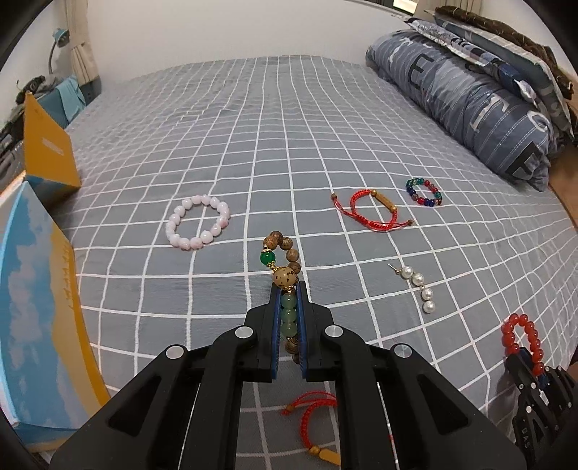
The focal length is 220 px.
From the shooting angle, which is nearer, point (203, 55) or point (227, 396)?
point (227, 396)

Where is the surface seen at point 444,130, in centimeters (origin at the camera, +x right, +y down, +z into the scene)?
(50.9, -34.6, 52.7)

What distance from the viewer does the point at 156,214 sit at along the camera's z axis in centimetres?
23.0

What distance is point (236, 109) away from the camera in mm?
468

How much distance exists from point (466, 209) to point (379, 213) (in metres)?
0.172

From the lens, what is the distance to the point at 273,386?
13.1cm

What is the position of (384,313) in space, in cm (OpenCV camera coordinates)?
(8.3, 6.5, 16.8)

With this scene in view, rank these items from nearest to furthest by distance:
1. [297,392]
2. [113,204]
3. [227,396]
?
1. [227,396]
2. [297,392]
3. [113,204]

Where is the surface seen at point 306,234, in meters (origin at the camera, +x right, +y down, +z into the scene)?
(0.018, -0.003, 0.219)

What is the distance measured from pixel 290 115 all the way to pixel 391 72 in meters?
0.629

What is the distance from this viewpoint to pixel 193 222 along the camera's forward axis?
0.225 meters

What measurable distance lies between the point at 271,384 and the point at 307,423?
0.129 feet

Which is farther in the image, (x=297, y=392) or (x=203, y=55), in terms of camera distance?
(x=203, y=55)

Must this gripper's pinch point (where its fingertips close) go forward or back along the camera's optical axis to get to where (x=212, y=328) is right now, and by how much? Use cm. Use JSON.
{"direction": "forward", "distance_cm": 2.4}

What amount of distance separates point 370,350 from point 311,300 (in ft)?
0.354

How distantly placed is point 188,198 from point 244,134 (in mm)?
201

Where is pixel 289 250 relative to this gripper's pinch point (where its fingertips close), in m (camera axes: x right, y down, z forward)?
(0.002, -0.027, 0.003)

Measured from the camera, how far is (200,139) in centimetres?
36.3

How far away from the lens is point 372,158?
1.100 feet

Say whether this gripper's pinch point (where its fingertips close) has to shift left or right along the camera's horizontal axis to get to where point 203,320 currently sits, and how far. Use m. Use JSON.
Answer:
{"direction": "left", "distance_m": 0.066}

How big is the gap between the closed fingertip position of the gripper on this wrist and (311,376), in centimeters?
7.0

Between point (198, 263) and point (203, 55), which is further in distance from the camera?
point (203, 55)

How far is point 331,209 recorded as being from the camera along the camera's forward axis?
0.243 metres

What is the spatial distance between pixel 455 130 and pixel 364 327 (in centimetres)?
67.9

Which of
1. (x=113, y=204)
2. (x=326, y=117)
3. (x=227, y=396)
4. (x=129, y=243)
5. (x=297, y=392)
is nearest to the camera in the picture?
(x=227, y=396)

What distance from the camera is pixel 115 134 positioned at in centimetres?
41.9

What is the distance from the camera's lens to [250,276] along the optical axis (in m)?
0.186
